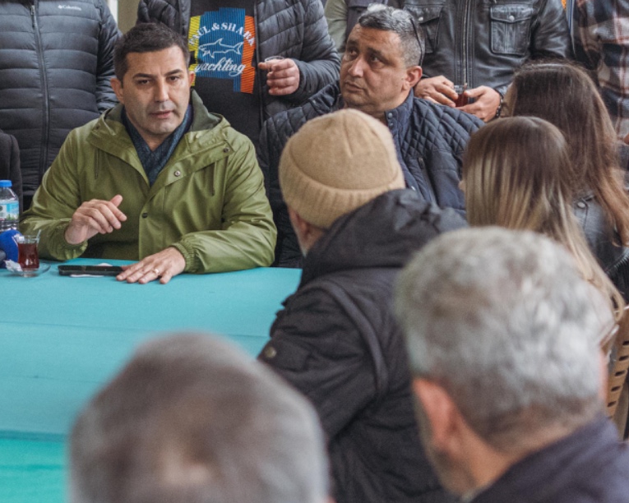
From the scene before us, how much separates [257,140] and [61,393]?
2.28 metres

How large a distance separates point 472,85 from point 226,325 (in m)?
2.09

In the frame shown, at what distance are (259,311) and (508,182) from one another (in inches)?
36.4

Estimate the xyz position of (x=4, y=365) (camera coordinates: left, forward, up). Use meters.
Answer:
(0.72, 2.95, -0.26)

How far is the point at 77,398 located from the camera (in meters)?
2.74

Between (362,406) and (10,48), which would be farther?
(10,48)

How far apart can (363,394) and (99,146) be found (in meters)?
2.22

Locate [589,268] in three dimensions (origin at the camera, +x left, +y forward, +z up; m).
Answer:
(-0.61, 2.94, -0.04)

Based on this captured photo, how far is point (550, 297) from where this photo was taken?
152cm

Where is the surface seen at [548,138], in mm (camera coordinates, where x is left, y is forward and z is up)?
(-523, 2947, 256)

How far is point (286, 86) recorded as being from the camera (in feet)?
15.9

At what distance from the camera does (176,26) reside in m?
5.01

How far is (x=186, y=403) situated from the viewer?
40.5 inches

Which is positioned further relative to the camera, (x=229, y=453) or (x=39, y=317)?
(x=39, y=317)

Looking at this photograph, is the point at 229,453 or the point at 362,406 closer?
the point at 229,453

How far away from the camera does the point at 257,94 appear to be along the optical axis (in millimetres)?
5008

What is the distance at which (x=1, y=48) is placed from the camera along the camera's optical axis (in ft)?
16.1

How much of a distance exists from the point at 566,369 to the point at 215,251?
263 cm

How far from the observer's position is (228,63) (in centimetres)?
502

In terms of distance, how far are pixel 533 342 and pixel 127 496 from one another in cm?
63

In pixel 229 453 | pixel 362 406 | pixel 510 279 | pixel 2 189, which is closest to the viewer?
pixel 229 453

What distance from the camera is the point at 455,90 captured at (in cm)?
486

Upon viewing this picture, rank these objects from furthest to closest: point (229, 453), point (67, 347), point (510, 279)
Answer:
point (67, 347)
point (510, 279)
point (229, 453)
